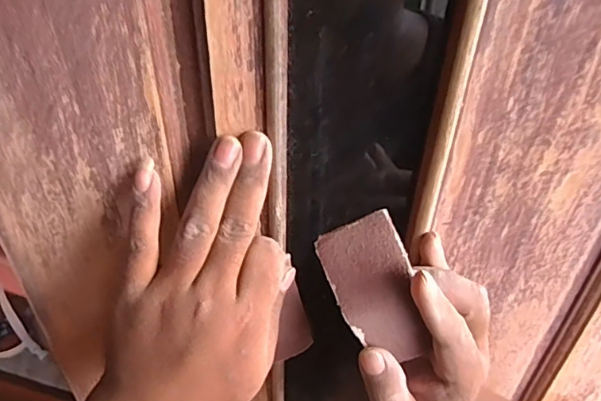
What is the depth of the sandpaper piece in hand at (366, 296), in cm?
29.8
